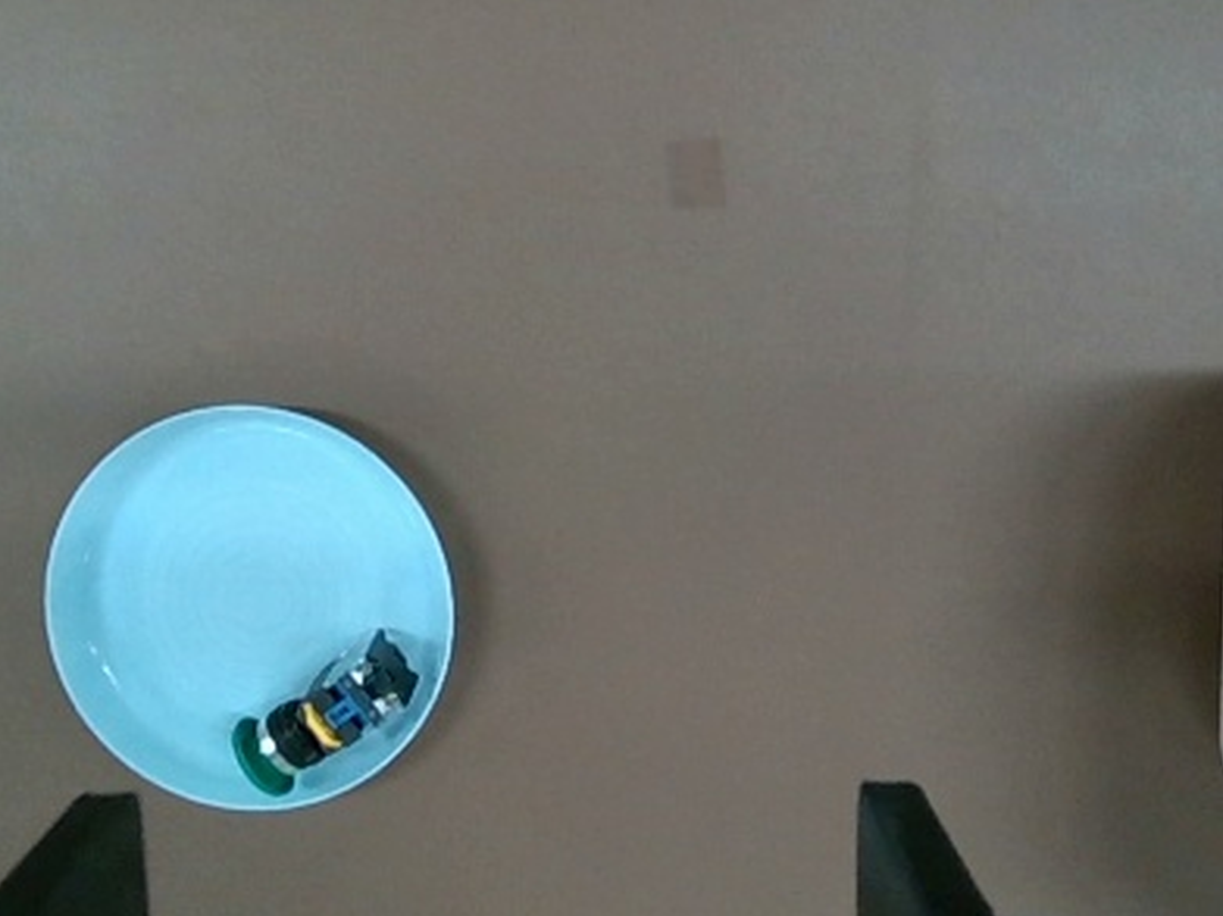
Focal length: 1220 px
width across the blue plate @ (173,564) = 184 mm
